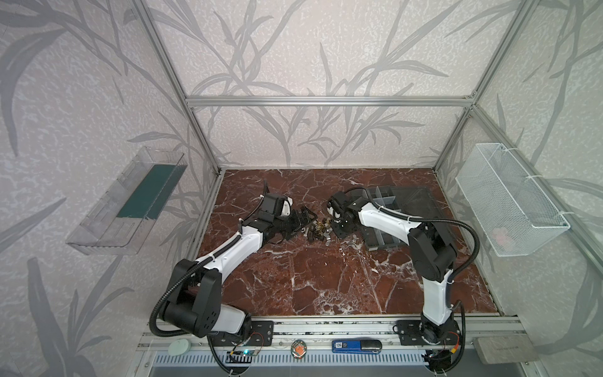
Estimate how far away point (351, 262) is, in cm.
91.4
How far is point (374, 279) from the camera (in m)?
0.873
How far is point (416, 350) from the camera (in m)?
0.726
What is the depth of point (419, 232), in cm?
51.9
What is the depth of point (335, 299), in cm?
82.6
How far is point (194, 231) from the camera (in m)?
1.056
